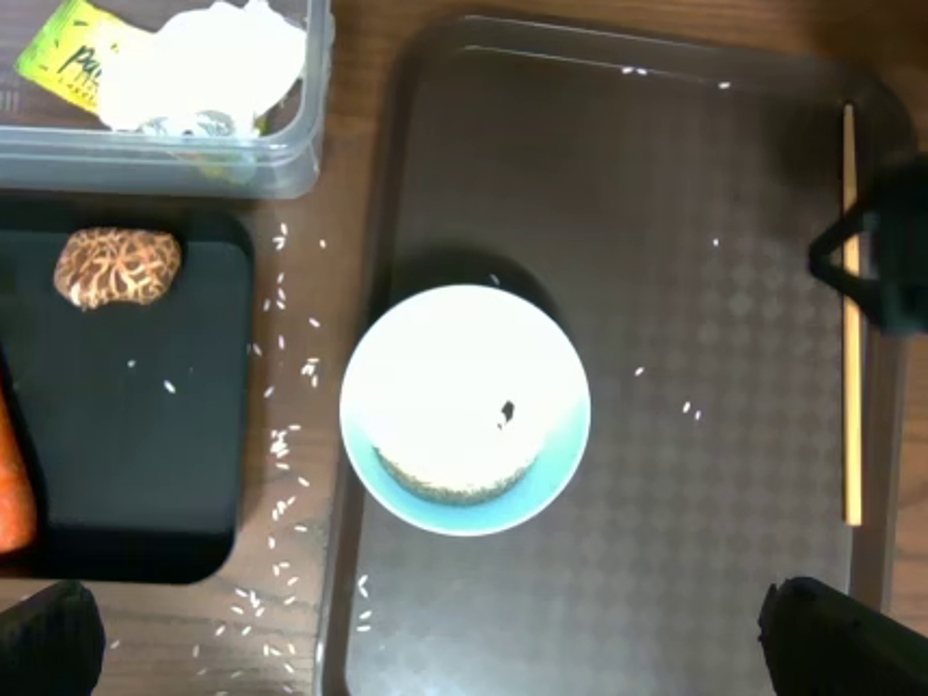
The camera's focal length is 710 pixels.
<question>To place a caption next to the carrot seen at (1, 506) inside the gap between the carrot seen at (1, 506) and the gripper, should it sit to the left or right of the carrot seen at (1, 506)?</question>
<answer>Right</answer>
<question>To tow the carrot seen at (1, 506) closer to the centre of the photo, which side of it should the rope be tied to, right or left?</question>
<answer>Right</answer>
